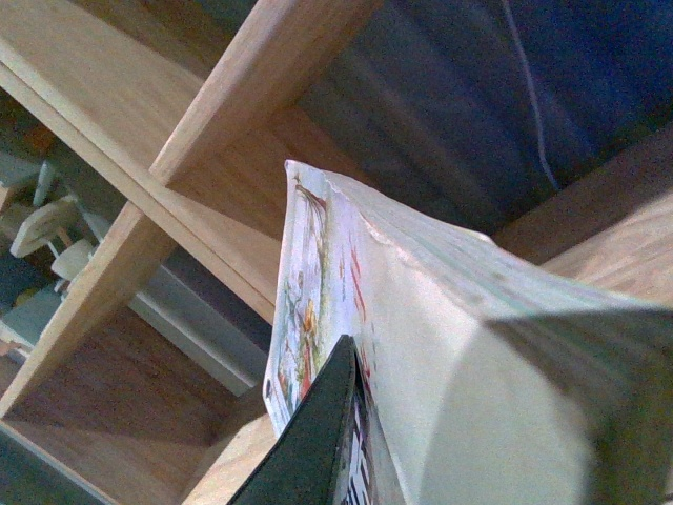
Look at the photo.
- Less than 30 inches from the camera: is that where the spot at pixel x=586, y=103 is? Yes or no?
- Yes
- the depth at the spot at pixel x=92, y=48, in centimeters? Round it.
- That's 36 centimeters.
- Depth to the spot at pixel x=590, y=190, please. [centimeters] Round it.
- Estimated at 51 centimeters.
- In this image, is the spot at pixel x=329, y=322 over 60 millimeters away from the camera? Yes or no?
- Yes
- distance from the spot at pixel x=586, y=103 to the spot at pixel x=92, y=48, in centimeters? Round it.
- About 61 centimeters.
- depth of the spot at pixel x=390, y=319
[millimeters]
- About 81 millimeters.
